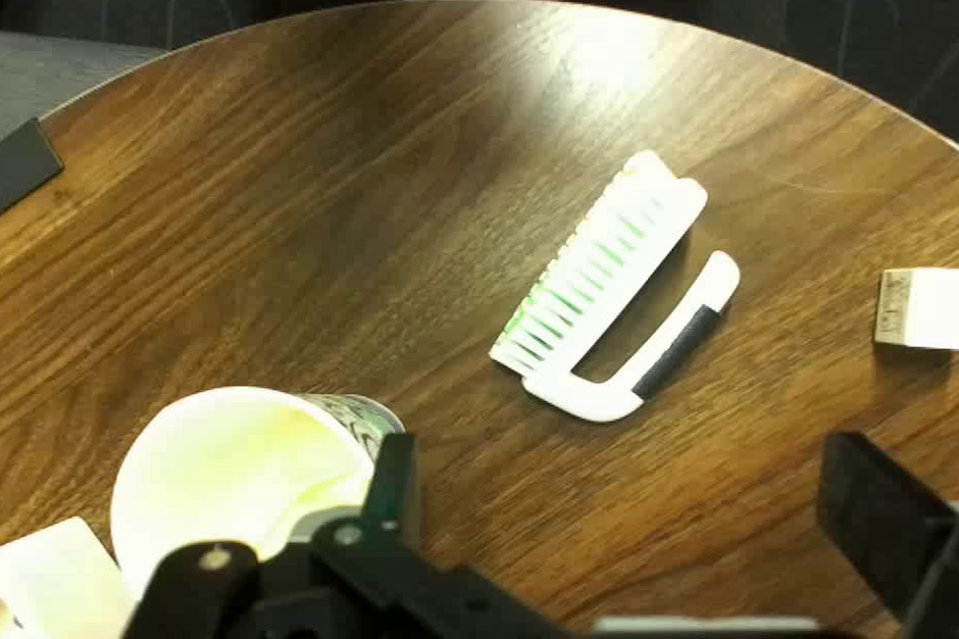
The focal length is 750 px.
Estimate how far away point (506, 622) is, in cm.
8.9
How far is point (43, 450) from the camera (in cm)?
35.7
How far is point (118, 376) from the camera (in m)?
0.351
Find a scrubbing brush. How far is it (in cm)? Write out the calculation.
Position in the image: (646, 209)
Opposite edges: (550, 402), (706, 195)
Apparent span = sqrt((706 - 550)^2 + (402 - 195)^2) = 259 px
Real span ≈ 10.7 cm
Depth = focal length * real span / apparent span = 750 * 10.7 / 259 = 31.0 cm
